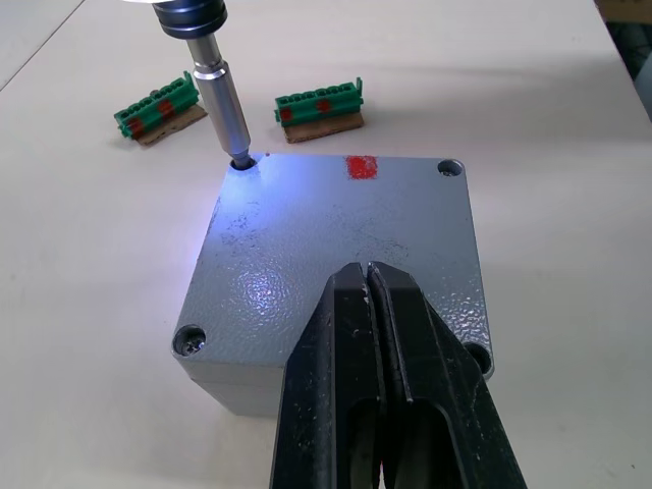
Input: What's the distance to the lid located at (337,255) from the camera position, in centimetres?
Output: It's about 11.0cm away.
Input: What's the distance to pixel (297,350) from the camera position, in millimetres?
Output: 76mm.
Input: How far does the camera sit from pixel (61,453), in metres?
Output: Looks like 0.132m.
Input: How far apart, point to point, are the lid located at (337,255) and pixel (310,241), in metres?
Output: approx 0.009m
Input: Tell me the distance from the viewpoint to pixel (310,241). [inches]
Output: That's 4.4in.
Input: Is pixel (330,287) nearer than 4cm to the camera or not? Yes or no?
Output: No.
